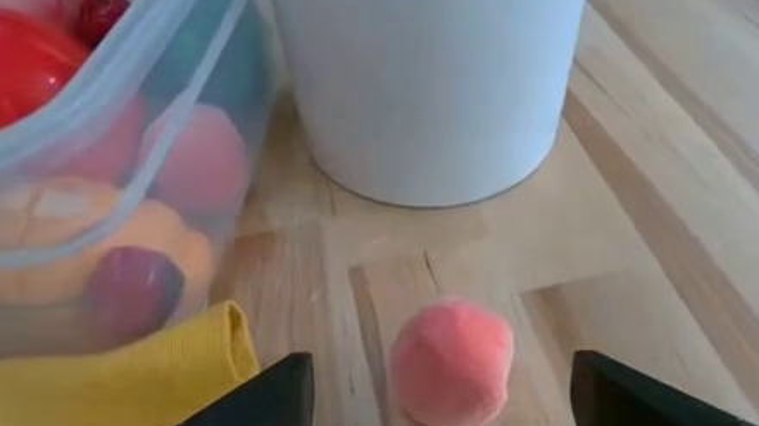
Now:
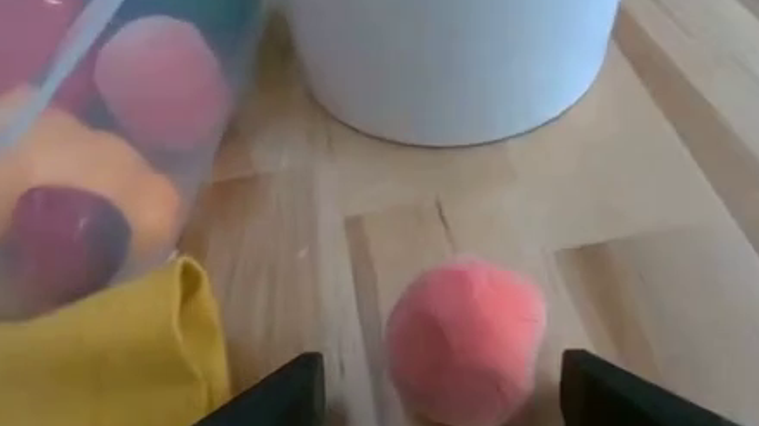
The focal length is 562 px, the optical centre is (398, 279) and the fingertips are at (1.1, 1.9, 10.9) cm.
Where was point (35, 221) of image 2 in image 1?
[114, 276]
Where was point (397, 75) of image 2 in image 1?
[390, 151]
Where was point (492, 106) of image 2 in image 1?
[467, 175]
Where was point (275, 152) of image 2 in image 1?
[287, 212]
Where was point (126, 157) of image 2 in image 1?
[174, 222]
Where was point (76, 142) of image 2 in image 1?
[139, 213]
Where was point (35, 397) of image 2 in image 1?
[106, 415]
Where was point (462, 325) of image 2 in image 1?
[451, 351]
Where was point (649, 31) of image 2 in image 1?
[591, 110]
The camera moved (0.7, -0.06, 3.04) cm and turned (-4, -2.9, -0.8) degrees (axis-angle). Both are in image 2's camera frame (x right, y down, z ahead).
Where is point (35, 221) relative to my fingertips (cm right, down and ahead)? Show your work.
Match in image 1: (114, 276)
Lens distortion: small
Without the rotation = (114, 276) rotated by (4, 2.9, 0.8) degrees = (148, 234)
Disparity in x = 148 − 35 = 113 px
Pixels from centre = 148 − 398 = -250 px
Depth = (focal length × move right − pixels from centre × move ahead) / disparity = (562 × 0.7 − (-250) × 3.04) / 113 = (393.4 − (-760)) / 113 = 1153.4 / 113 = 10.2 cm
Right of the camera = (x − centre x) × depth / focal length = (35 − 398) × 10.2 / 562 = -6.6 cm
Down from the camera = (y − centre y) × depth / focal length = (221 − 279) × 10.2 / 562 = -1.1 cm
Offset = (right, down, depth) − fingertips = (-6.6, -1.1, 10.2) − (1.1, 1.9, 10.9) = (-7.7, -3.0, -0.7) cm
Between the fingers? no
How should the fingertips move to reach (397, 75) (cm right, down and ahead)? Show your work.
Match in image 1: (390, 151)
Lens distortion: small
Without the rotation = (390, 151) rotated by (4, 2.9, 0.8) degrees = (421, 109)
Disparity in y = 109 − 75 = 34 px
Pixels from centre = 109 − 279 = -170 px
Depth = (focal length × move down − pixels from centre × move ahead) / disparity = (562 × (-0.06) − (-170) × 3.04) / 34 = (-33.72 − (-516.8)) / 34 = 483.08 / 34 = 14.2 cm
Right of the camera = (x − centre x) × depth / focal length = (397 − 398) × 14.2 / 562 = 0.0 cm
Down from the camera = (y − centre y) × depth / focal length = (75 − 279) × 14.2 / 562 = -5.2 cm
Offset = (right, down, depth) − fingertips = (0.0, -5.2, 14.2) − (1.1, 1.9, 10.9) = (-1.1, -7.1, 3.3) cm
Between the fingers? no
